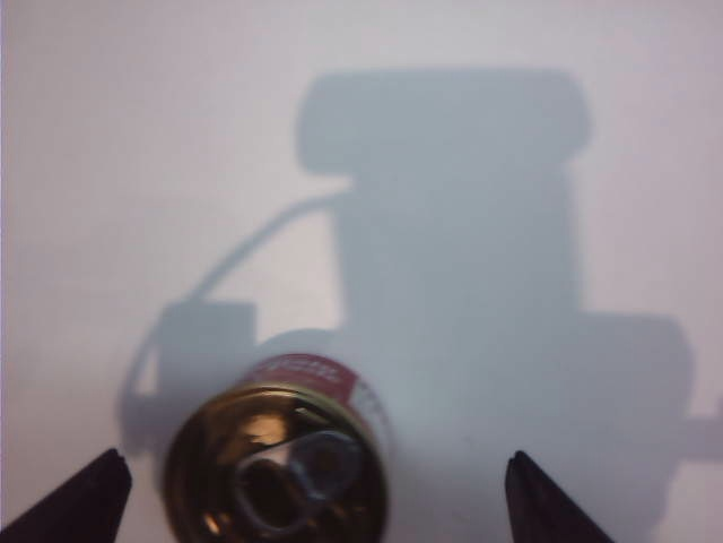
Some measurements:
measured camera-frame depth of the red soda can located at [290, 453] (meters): 0.123
